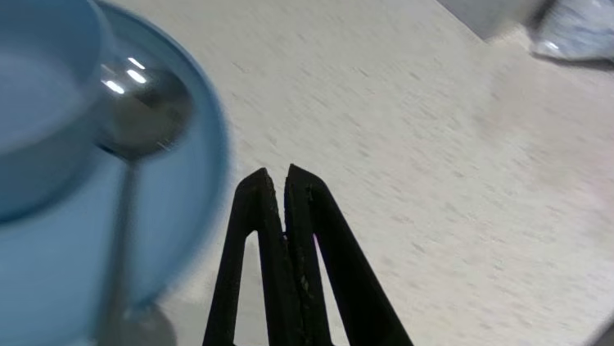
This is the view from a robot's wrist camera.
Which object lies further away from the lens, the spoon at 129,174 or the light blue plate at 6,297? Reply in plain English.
The spoon is the farther one.

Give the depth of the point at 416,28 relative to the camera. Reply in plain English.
Its depth is about 356 millimetres.

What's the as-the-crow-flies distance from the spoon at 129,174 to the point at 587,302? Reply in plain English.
About 220 millimetres.

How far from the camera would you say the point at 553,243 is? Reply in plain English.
It's 279 millimetres away.

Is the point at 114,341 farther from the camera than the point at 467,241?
No.

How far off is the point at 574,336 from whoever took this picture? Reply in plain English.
It's about 248 millimetres away.

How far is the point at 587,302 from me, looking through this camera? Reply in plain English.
262 millimetres from the camera.

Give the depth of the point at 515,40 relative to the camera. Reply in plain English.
379 millimetres.

